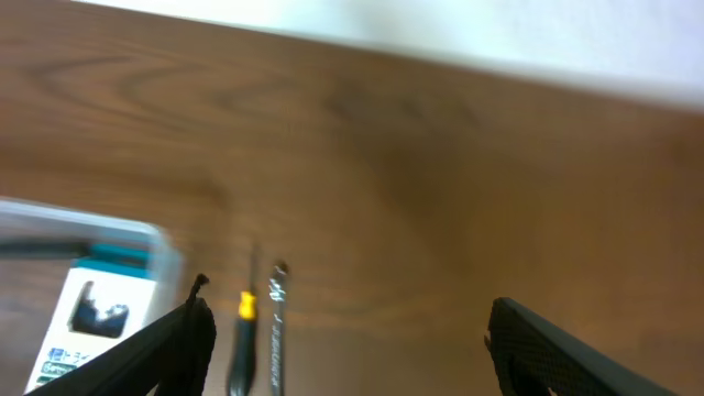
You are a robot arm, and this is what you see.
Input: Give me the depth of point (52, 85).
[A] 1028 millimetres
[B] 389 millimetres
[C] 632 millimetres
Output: [B]
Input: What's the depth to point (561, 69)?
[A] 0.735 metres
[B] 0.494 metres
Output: [B]
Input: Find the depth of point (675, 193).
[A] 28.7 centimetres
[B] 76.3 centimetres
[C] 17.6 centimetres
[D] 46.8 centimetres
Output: [D]
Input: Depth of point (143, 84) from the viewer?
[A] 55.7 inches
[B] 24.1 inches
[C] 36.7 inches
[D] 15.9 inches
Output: [D]
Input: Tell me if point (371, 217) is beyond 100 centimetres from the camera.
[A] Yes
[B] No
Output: [B]
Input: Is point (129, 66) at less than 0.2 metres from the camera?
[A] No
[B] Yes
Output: [A]
